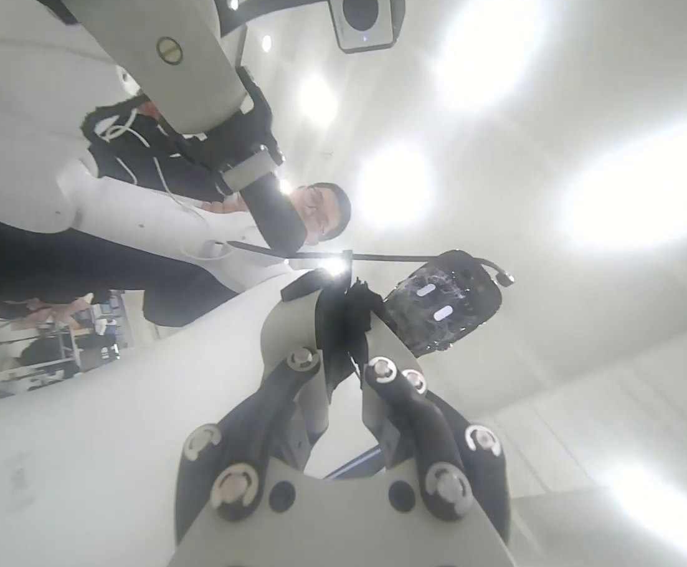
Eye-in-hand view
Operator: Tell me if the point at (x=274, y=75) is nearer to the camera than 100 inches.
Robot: nope
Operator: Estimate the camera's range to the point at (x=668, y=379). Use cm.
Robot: around 315.2 centimetres
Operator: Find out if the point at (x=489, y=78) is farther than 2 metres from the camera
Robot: yep
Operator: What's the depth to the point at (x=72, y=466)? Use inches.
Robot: around 8.2 inches
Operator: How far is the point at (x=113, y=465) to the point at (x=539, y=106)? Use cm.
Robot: around 487.1 centimetres
